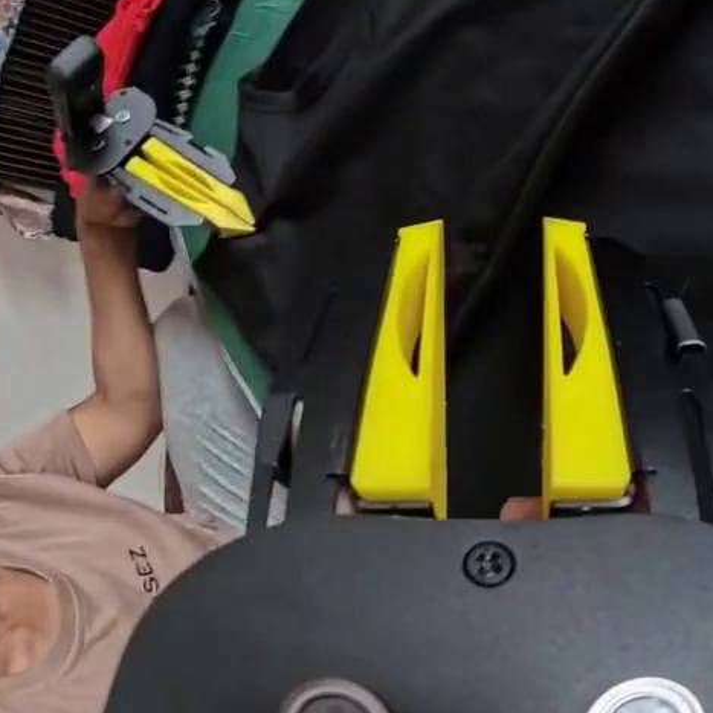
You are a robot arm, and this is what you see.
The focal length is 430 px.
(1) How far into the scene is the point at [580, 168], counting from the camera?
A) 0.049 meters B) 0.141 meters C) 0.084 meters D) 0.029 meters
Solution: B) 0.141 meters
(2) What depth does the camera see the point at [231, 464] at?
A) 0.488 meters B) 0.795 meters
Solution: A) 0.488 meters
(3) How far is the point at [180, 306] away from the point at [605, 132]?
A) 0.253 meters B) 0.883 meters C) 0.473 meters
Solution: C) 0.473 meters
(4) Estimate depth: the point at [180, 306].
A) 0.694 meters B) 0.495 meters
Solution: B) 0.495 meters
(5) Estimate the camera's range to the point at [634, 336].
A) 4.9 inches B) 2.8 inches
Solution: B) 2.8 inches
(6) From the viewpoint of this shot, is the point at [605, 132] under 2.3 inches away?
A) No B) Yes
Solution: A) No
